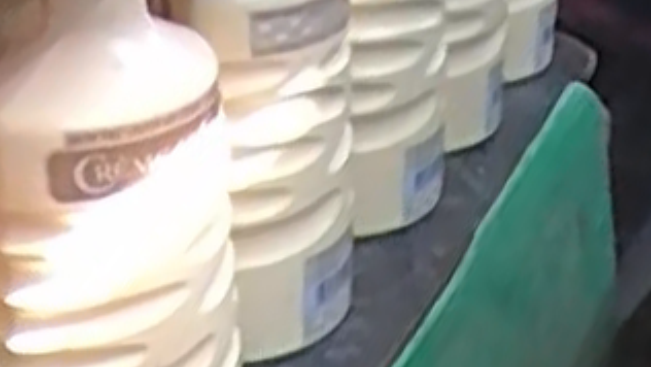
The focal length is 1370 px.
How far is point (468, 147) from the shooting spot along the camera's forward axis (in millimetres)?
753

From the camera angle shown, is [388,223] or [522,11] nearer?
[388,223]

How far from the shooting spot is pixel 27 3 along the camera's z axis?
532 mm

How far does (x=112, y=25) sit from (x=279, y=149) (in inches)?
5.32

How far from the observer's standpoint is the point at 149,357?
46.4 cm

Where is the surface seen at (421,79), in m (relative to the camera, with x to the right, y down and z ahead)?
(0.045, -0.049, 0.642)

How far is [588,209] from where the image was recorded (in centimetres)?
79.6

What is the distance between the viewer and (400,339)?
24.09 inches

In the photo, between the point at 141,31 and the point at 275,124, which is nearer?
the point at 141,31

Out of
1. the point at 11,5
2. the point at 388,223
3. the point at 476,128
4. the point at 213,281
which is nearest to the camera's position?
the point at 213,281

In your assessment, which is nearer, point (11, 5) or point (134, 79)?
point (134, 79)

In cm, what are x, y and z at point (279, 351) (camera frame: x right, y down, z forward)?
(-2.0, 7.3, 59.7)

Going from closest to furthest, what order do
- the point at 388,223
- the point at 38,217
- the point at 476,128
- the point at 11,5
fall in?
1. the point at 38,217
2. the point at 11,5
3. the point at 388,223
4. the point at 476,128

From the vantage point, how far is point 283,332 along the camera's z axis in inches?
23.34

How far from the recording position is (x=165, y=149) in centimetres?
43.7

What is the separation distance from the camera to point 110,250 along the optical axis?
0.437 metres

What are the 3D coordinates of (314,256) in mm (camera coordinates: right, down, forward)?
(-5, 31, 581)

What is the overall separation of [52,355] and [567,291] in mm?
416

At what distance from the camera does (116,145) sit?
426mm

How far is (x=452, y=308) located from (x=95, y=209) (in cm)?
25.3

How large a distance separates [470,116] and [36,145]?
366mm

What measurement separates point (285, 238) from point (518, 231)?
0.200 meters

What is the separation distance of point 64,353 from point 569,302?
423 mm
